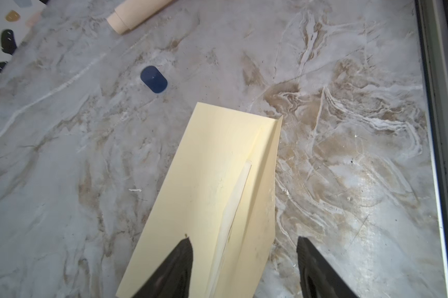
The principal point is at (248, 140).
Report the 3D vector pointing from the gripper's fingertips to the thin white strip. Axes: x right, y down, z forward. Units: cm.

(-1.1, -0.2, 9.2)

